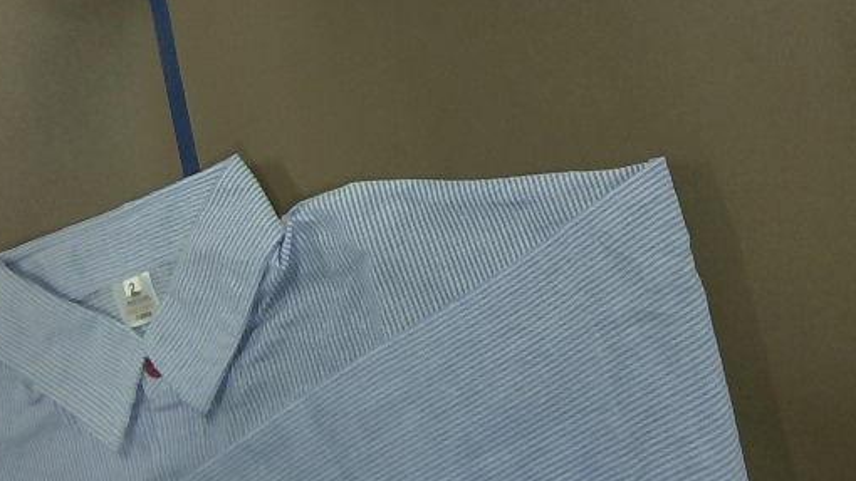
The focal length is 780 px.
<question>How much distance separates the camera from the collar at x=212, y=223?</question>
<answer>37.5 cm</answer>
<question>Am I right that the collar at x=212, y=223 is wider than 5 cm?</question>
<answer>Yes</answer>
